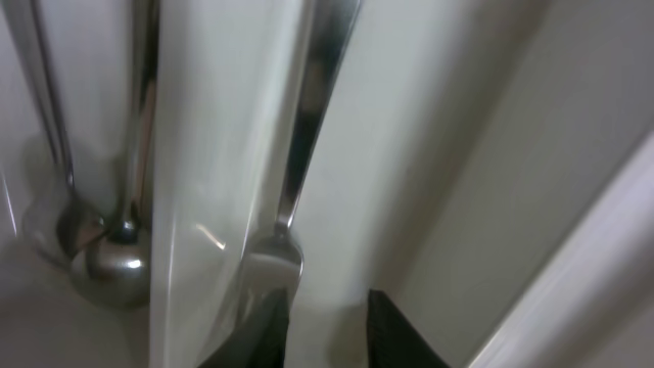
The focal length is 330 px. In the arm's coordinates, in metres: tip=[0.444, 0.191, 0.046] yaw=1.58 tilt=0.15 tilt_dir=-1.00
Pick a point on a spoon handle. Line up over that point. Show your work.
Spoon handle: at (330, 30)
Where the gripper would land: (338, 215)
Gap right in the picture ~ -0.004 m
Gap up in the picture ~ 0.068 m
Picture right, in the arm's axes = (cos(yaw), sin(yaw)) = (cos(1.58), sin(1.58)) = (-0.009, 1.000)
Picture up, in the arm's axes = (-sin(yaw), cos(yaw)) = (-1.000, -0.009)
Move = gap right * picture right + gap up * picture up = -0.004 * (-0.009, 1.000) + 0.068 * (-1.000, -0.009) = (-0.068, -0.005) m
New position = tip + move = (0.444, 0.191) + (-0.068, -0.005) = (0.376, 0.186) m
Distance to move = sqrt((-0.068)**2 + (-0.005)**2) = 0.068 m
Already lined up (within 0.02 m)? 0.068 >= 0.02, so no
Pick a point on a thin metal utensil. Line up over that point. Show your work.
Thin metal utensil: at (62, 223)
Where the gripper would land: (338, 215)
Gap right in the picture ~ -0.113 m
Gap up in the picture ~ -0.004 m
Picture right, in the arm's axes = (cos(yaw), sin(yaw)) = (cos(1.58), sin(1.58)) = (-0.009, 1.000)
Picture up, in the arm's axes = (-sin(yaw), cos(yaw)) = (-1.000, -0.009)
Move = gap right * picture right + gap up * picture up = -0.113 * (-0.009, 1.000) + (-0.004) * (-1.000, -0.009) = (0.005, -0.113) m
New position = tip + move = (0.444, 0.191) + (0.005, -0.113) = (0.449, 0.078) m
Distance to move = sqrt(0.005**2 + (-0.113)**2) = 0.113 m
Already lined up (within 0.02 m)? 0.113 >= 0.02, so no
